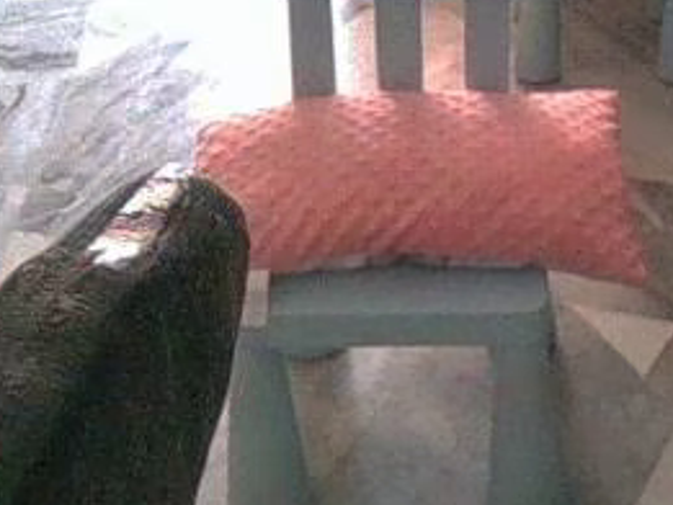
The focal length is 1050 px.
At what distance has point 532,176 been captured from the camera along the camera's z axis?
0.94m

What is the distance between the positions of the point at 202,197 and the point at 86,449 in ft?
0.11

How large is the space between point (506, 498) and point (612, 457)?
0.16 m

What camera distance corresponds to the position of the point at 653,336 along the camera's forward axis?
4.255 feet

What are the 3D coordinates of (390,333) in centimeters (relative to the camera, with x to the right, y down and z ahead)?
(5.0, 7.1, 95.4)

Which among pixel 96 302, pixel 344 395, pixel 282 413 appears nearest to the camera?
pixel 96 302

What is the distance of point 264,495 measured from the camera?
43.68 inches

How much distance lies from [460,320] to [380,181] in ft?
0.47

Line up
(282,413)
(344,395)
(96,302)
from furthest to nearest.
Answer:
(344,395), (282,413), (96,302)

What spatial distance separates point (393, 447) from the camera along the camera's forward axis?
1.21 m

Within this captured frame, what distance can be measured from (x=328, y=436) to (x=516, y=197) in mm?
433

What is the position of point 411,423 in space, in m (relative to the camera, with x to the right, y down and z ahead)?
(0.088, 0.196, 1.230)

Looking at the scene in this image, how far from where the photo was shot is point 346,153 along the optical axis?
98.5cm

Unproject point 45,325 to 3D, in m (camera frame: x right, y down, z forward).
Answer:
(-0.019, 0.005, 0.075)

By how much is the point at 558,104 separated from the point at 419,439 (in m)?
0.42

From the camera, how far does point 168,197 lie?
96 millimetres

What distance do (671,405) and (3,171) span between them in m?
1.10

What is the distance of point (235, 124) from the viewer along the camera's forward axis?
1.07 m

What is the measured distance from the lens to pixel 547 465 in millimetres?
1046

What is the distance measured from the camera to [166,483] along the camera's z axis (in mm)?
85

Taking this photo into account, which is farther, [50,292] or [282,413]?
[282,413]

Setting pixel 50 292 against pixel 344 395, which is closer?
pixel 50 292
